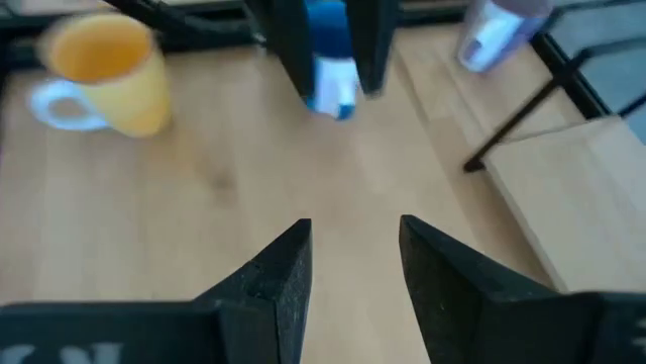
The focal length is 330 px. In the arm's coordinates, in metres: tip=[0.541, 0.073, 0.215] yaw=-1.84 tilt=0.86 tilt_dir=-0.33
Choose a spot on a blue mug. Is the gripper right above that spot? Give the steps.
Blue mug: pixel (328, 56)
Spot straight below the gripper: (318, 316)
Offset right in the picture ≈ 0.003 m
Offset up in the picture ≈ 0.232 m
Picture right, in the arm's axes = (cos(yaw), sin(yaw)) = (cos(-1.84), sin(-1.84)) = (-0.266, -0.964)
Picture up, in the arm's axes = (-sin(yaw), cos(yaw)) = (0.964, -0.266)
Move = offset right × picture right + offset up × picture up = 0.003 × (-0.266, -0.964) + 0.232 × (0.964, -0.266) = (0.223, -0.065) m
Target = tip + move = (0.541, 0.073) + (0.223, -0.065) = (0.764, 0.008) m
Length of the move = √(0.223² + (-0.065)²) = 0.232 m
Lined up (within 0.02 m)? 0.232 ≥ 0.02, so no
